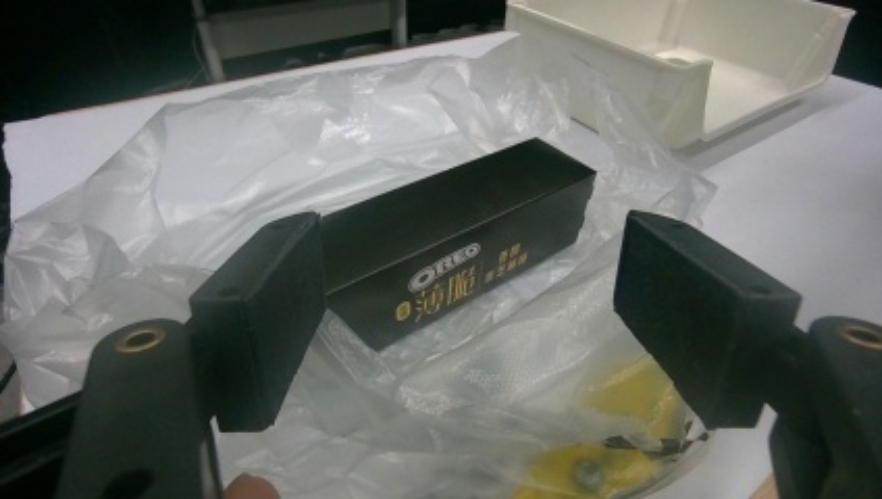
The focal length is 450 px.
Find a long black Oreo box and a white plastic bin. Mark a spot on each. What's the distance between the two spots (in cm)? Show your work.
Long black Oreo box: at (423, 244), depth ≈ 20.4 cm
White plastic bin: at (743, 42), depth ≈ 50.8 cm
Offset across the image ≈ 42.1 cm
Depth offset = 50.8 - 20.4 = 30.4 cm
Distance = sqrt(offset across the image^2 + depth offset^2) = sqrt(42.1^2 + 30.4^2) = 51.9 cm
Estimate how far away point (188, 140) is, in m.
0.233
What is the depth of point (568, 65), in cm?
30.5
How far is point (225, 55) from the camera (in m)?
1.669
